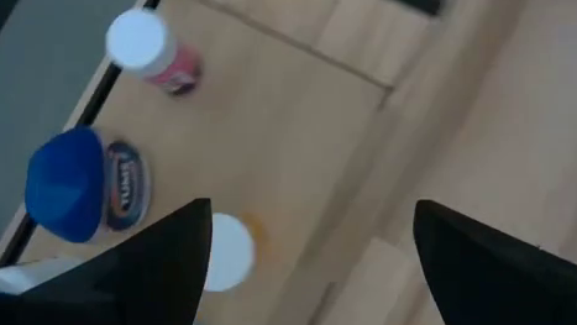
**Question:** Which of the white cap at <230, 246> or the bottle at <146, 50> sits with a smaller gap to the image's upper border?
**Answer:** The bottle

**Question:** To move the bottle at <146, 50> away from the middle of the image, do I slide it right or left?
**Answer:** Left

